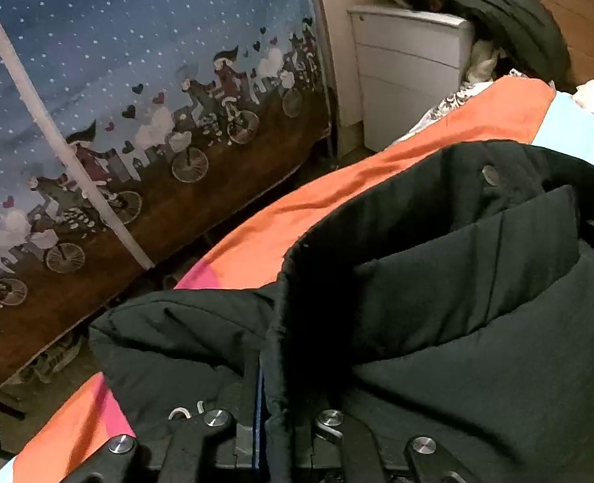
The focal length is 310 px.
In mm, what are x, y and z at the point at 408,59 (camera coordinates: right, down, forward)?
(367, -593, 822)

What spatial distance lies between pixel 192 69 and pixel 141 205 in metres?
0.332

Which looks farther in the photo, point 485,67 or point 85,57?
point 485,67

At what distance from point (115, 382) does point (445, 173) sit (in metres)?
0.251

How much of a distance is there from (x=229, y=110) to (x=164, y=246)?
1.288ft

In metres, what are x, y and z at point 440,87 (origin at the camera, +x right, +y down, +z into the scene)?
(0.452, -0.488, 0.802)

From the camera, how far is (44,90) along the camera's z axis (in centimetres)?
37.3

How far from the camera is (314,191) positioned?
1.287 feet

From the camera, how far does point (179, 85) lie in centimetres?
56.5

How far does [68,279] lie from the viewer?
595 millimetres

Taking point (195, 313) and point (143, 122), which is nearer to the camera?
point (195, 313)

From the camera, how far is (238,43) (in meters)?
0.618

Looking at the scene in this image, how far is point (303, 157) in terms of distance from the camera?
987 millimetres

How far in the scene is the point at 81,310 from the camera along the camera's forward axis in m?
0.669

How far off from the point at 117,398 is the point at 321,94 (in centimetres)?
102.4

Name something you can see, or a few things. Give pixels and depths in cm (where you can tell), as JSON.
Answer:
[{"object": "blue curtain", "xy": [90, 65], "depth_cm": 41.5}, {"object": "round snap button", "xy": [490, 174]}]

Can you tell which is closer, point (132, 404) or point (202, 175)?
point (132, 404)

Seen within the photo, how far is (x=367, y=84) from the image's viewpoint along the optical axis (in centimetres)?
103.9
